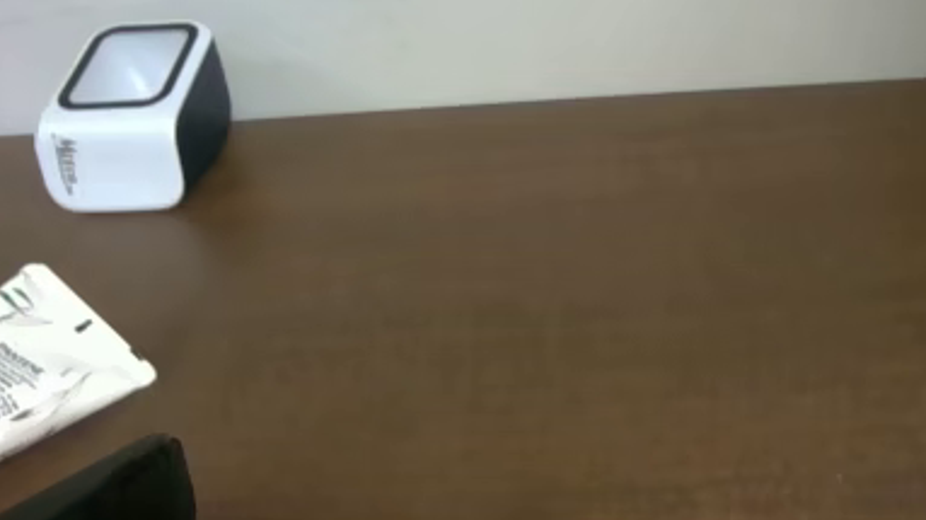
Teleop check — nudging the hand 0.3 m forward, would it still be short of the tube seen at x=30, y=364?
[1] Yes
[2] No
2
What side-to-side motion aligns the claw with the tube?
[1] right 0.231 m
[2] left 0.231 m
2
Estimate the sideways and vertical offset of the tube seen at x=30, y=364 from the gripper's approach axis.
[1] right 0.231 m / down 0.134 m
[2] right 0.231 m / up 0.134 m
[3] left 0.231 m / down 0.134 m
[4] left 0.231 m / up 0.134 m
3
